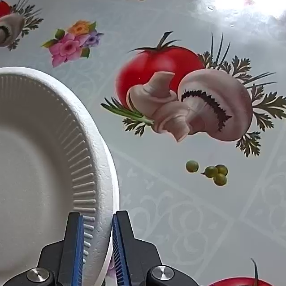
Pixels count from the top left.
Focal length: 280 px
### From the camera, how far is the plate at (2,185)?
around 156 millimeters

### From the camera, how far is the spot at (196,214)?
around 149 millimeters

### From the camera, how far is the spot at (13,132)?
around 161 millimeters

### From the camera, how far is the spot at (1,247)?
around 145 millimeters

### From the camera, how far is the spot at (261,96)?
around 169 millimeters

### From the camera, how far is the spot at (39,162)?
around 151 millimeters

